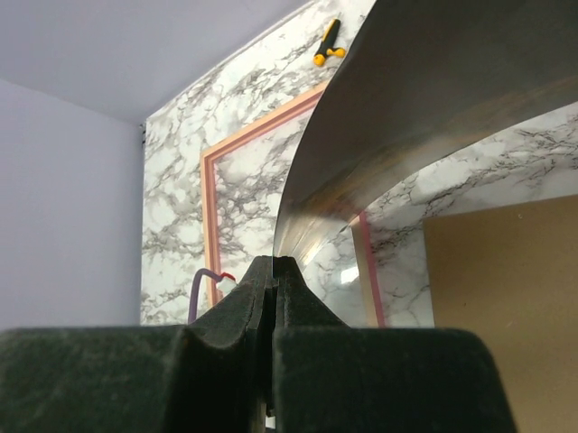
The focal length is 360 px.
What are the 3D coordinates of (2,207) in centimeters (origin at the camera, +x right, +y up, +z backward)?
(-59.5, 2.4, -72.1)

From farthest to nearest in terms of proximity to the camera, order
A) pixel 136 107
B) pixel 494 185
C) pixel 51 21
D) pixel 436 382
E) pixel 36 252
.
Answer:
pixel 136 107 > pixel 36 252 > pixel 51 21 > pixel 494 185 > pixel 436 382

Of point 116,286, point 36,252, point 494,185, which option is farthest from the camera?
point 116,286

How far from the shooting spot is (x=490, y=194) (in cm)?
40.6

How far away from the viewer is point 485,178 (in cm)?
41.1

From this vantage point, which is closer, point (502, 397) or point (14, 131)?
point (502, 397)

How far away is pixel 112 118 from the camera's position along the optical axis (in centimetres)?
95.6

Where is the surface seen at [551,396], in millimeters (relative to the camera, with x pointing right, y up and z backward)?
(255, -175, -344)

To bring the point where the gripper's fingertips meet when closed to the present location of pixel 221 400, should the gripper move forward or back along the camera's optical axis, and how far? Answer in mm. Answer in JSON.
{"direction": "back", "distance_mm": 99}

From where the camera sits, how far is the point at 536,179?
38.0 centimetres

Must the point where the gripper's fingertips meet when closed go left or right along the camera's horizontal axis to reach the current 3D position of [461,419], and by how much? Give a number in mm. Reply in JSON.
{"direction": "right", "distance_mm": 20}

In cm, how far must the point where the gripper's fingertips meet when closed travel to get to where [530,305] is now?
34.1

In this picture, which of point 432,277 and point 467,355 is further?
point 432,277

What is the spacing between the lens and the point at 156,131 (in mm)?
914

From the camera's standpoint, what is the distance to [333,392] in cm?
3.0

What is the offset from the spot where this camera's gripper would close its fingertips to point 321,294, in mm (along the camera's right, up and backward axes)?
(50, -94, -380)

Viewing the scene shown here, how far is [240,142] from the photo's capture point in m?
0.689

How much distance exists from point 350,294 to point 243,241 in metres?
0.238

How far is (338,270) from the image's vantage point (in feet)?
1.696

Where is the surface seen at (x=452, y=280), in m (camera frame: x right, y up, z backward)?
(0.189, -0.074, -0.415)

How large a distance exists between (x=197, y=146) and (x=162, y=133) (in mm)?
169

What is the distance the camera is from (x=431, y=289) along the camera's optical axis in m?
0.429

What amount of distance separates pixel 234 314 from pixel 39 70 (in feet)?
3.050

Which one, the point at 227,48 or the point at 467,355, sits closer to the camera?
the point at 467,355

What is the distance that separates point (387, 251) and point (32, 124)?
832mm

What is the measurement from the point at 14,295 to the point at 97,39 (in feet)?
1.769

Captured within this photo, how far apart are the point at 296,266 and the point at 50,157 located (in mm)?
901
